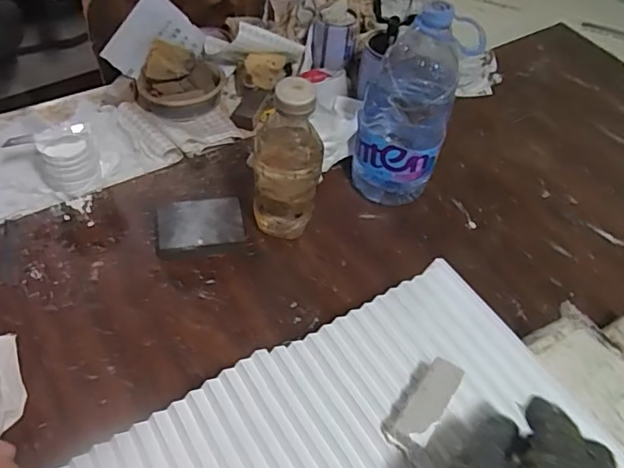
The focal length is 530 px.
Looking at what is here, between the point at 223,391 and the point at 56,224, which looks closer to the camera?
the point at 223,391

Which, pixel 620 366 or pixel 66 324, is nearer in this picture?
pixel 620 366

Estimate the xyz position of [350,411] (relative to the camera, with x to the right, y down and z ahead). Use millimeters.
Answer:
(29, 136, 410)

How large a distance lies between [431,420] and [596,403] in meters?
0.16

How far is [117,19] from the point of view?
0.81m

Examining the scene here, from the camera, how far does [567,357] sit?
1.542ft

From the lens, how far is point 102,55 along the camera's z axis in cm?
83.2

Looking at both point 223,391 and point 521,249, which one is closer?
point 223,391

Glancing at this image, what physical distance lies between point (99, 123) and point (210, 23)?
0.862 feet

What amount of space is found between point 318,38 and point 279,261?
0.37 metres

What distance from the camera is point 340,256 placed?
64.7cm

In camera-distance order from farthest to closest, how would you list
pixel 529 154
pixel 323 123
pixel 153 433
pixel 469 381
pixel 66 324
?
pixel 529 154, pixel 323 123, pixel 66 324, pixel 469 381, pixel 153 433

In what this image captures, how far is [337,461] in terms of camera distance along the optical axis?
1.269ft

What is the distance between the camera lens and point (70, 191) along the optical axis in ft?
2.18

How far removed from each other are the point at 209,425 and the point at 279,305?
0.710ft

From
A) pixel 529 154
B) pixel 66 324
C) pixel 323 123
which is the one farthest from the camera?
pixel 529 154

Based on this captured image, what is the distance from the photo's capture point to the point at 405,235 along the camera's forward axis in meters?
0.68

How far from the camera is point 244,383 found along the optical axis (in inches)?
16.42

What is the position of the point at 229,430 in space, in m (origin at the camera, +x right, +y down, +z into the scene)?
(-0.062, 0.148, 0.395)

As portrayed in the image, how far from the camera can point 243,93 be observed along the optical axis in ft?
2.68

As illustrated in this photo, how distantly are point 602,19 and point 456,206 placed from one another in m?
0.66

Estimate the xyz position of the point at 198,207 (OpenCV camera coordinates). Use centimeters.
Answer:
(-13.9, -3.2, 64.2)

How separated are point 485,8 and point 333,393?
92.6 cm
